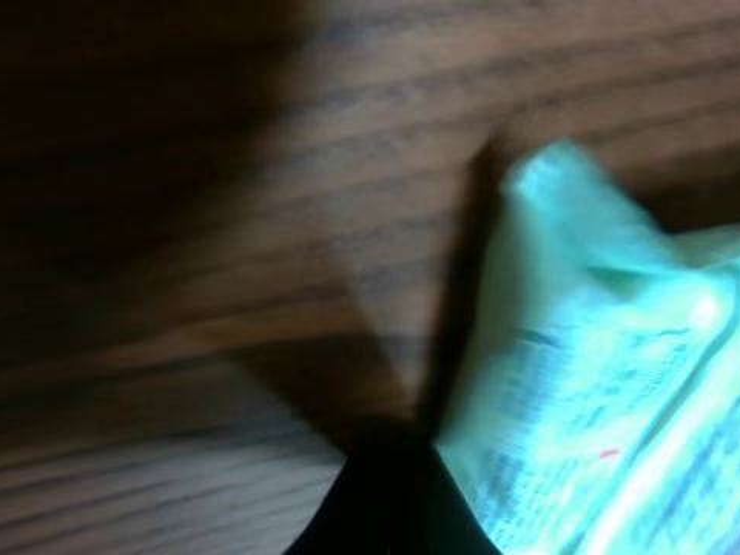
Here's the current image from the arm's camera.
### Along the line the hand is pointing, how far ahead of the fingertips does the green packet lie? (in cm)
Depth-wise, along the approach, the green packet lies in front of the fingers by 0.8 cm.

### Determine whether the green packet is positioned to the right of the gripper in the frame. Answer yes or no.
yes

